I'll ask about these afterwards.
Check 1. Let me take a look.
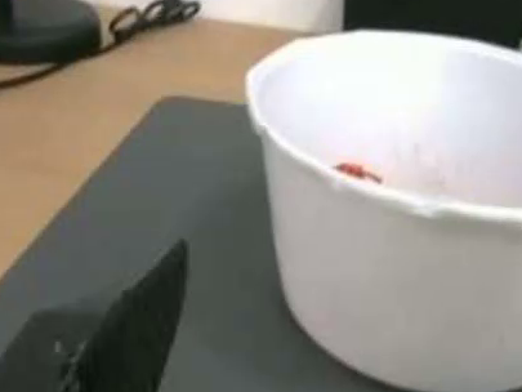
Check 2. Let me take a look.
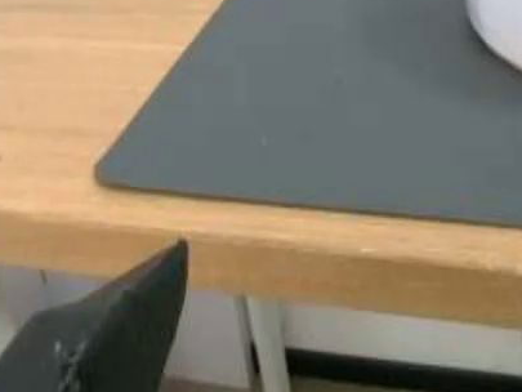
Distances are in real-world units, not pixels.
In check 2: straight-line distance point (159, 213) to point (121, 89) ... 0.11 meters
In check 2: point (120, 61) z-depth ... 0.40 meters
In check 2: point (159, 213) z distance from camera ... 0.29 meters
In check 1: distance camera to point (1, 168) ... 0.53 meters
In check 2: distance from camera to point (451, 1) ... 0.39 meters
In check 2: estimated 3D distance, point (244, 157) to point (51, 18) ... 0.22 meters
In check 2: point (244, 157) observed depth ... 0.30 meters
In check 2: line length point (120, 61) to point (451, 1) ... 0.21 meters
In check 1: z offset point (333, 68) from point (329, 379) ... 0.12 meters
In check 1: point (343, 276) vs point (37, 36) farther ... point (37, 36)
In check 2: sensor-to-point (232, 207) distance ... 0.28 meters
